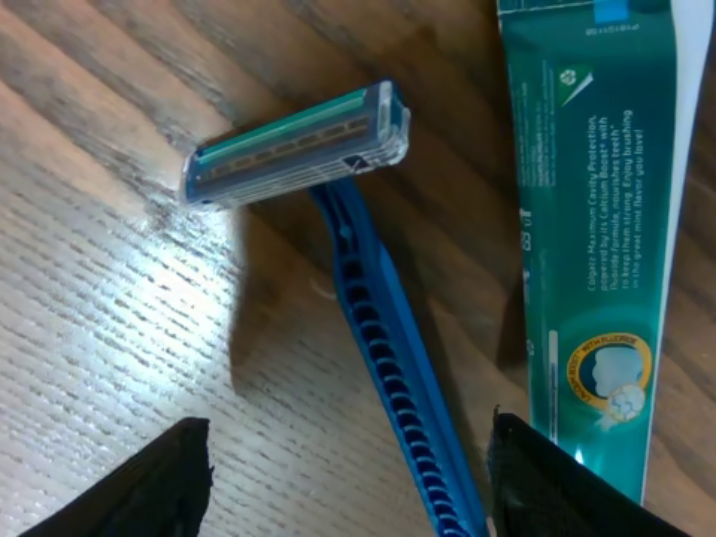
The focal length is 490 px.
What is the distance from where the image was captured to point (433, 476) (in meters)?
0.108

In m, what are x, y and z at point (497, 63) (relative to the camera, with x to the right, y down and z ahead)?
(0.025, -0.036, 0.087)

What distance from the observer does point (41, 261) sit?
0.097 m

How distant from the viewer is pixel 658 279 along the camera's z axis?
0.281 feet

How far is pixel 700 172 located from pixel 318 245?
2.95 inches

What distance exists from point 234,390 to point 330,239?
0.042m

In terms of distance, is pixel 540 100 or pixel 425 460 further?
pixel 425 460

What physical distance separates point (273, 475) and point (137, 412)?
3.6 cm

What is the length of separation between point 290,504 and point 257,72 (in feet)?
0.333

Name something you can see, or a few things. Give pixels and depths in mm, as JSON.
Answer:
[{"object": "blue razor", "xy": [370, 305], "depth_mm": 93}, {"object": "green toothpaste tube", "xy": [597, 224], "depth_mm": 83}]

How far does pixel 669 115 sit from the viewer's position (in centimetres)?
7.9

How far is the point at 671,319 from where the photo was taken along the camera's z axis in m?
0.106

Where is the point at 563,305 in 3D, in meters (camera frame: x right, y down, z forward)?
(0.037, 0.007, 0.088)

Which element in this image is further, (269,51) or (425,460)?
(425,460)

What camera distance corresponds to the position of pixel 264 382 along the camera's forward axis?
0.109 metres

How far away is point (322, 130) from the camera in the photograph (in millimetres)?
71

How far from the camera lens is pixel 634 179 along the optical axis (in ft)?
0.266
